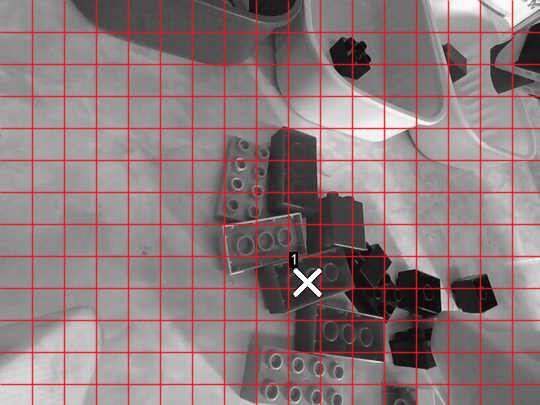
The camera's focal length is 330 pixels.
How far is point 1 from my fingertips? ~13.4 cm
